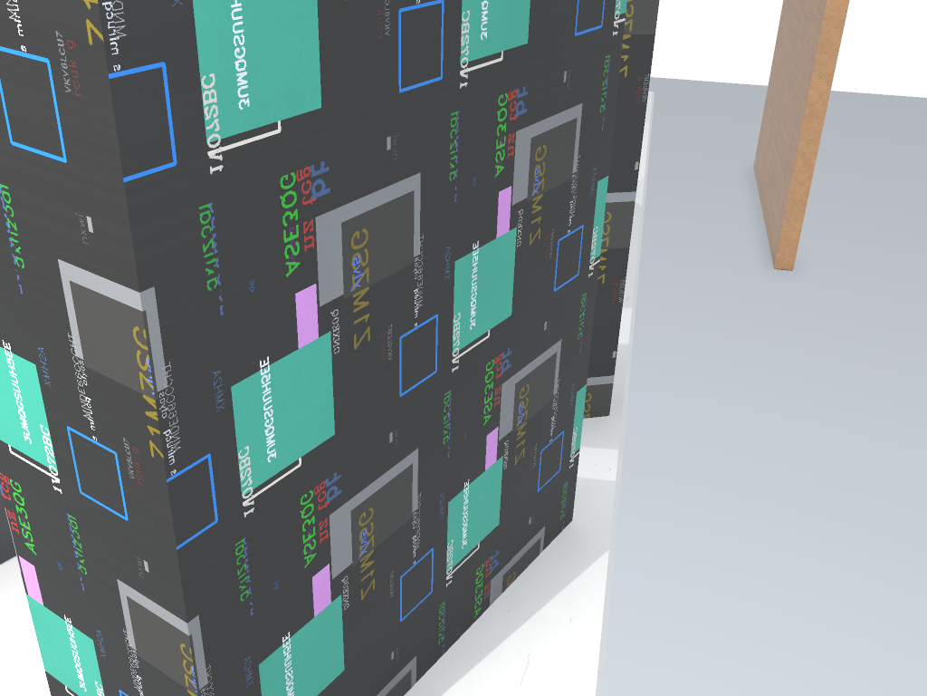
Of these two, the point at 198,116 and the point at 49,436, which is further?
the point at 49,436

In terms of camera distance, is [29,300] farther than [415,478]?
No

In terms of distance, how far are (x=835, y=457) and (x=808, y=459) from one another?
0.183 ft

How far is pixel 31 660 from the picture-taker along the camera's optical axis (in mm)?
303

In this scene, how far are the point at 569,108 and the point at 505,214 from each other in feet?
0.122

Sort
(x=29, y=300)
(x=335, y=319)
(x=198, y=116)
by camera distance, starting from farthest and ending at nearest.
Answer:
1. (x=335, y=319)
2. (x=29, y=300)
3. (x=198, y=116)

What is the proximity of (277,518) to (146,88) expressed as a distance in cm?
9.9

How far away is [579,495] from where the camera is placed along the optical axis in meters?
0.383

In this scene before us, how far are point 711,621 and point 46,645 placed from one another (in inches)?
57.27

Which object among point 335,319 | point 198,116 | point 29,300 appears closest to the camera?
point 198,116

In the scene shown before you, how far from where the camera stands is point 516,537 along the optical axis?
0.329 meters

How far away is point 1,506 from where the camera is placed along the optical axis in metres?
0.331

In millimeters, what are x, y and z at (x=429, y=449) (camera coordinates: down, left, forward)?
(27, 9, 262)

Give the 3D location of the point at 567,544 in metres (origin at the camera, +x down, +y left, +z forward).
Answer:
(0.071, -0.037, 0.358)

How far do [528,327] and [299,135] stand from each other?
120mm

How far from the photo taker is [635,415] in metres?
2.086

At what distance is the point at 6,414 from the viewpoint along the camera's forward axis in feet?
0.694

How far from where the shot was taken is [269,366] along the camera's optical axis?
0.198 metres

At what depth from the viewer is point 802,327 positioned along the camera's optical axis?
2.459 meters

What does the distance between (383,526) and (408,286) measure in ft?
0.213

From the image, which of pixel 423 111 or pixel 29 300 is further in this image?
pixel 423 111

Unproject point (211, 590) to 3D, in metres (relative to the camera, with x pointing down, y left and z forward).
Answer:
(0.050, 0.052, 0.204)

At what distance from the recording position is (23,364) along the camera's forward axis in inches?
7.81
